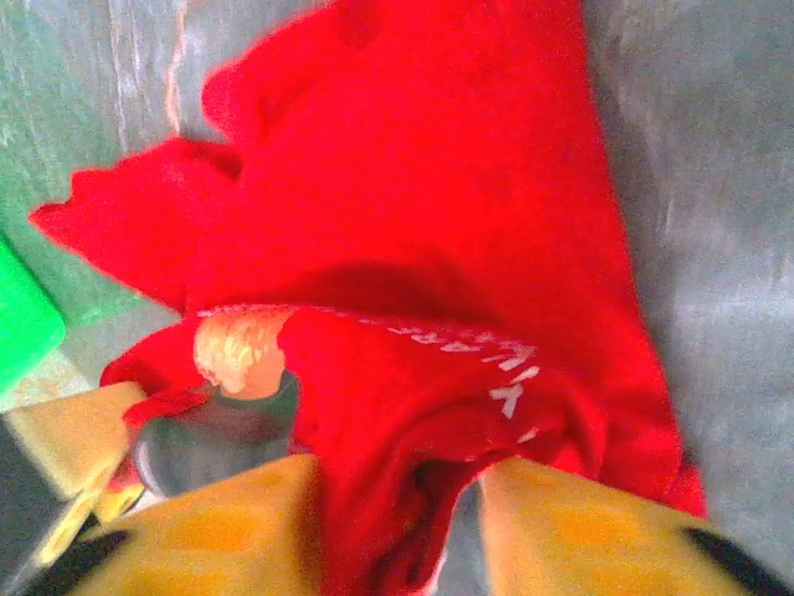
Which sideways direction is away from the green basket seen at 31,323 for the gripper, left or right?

Right

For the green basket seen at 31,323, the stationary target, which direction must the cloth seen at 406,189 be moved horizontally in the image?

Left

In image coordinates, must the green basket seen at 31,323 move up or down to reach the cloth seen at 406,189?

Up

